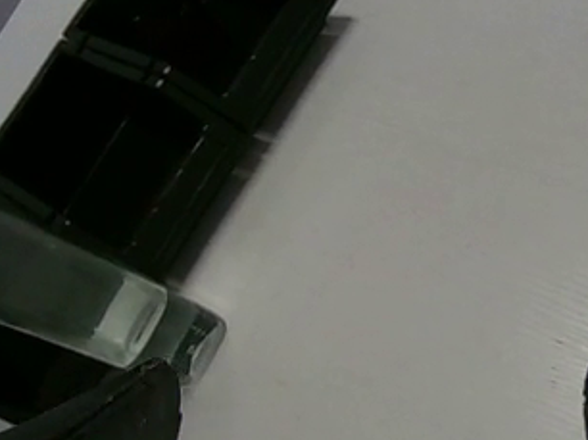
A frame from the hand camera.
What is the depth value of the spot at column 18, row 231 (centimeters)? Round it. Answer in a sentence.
The range from the camera to the spot at column 18, row 231 is 40 cm.

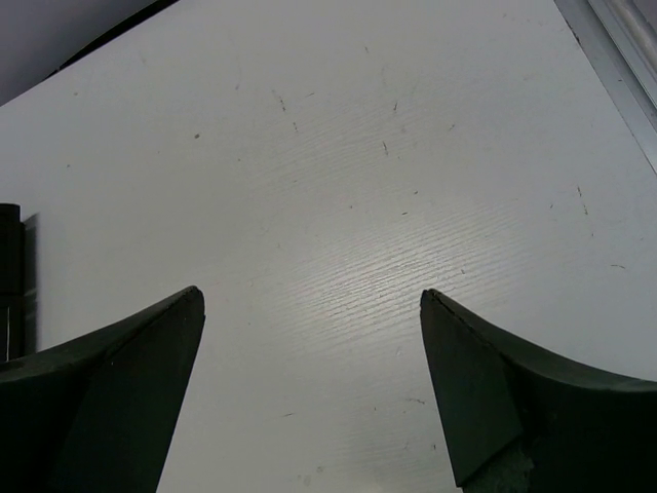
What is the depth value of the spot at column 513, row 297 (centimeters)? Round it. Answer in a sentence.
The range from the camera to the spot at column 513, row 297 is 32 cm.

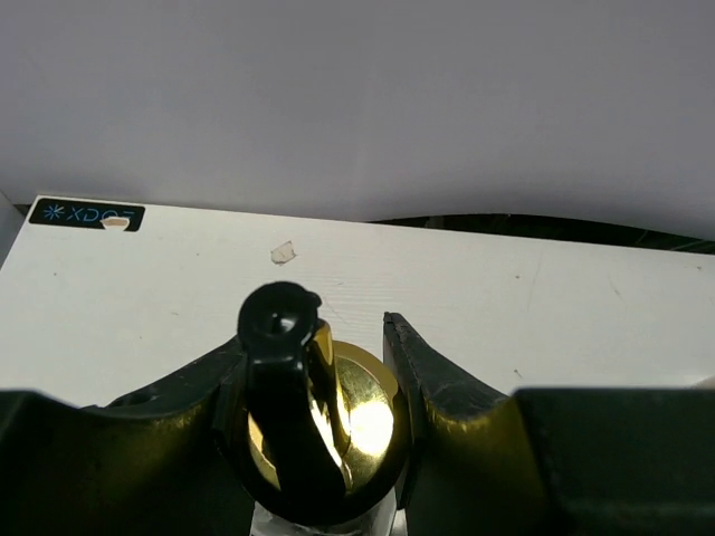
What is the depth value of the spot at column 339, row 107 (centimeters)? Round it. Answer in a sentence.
The range from the camera to the spot at column 339, row 107 is 40 cm.

